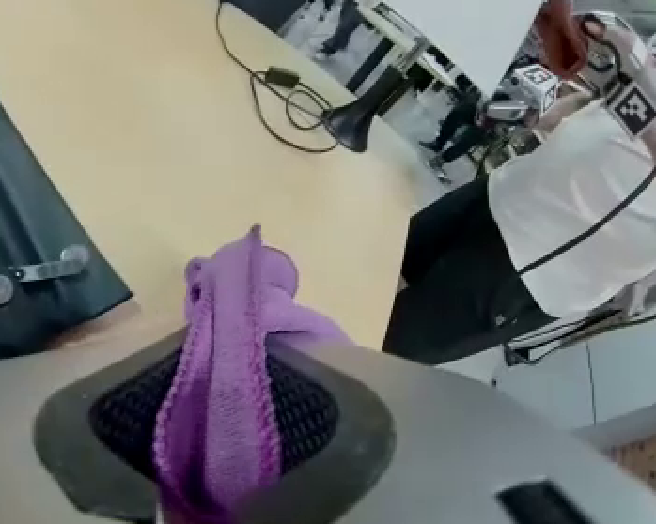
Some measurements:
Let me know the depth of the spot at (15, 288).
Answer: 103 millimetres
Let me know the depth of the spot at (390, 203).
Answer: 451 millimetres
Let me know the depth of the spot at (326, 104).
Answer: 466 millimetres
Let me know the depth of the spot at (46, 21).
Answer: 153 millimetres
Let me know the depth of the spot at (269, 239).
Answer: 272 millimetres
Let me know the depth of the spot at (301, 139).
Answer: 374 millimetres
